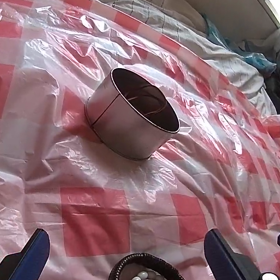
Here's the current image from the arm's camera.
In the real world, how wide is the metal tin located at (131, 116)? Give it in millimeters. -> 88 mm
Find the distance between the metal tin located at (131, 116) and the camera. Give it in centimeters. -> 20.5 cm
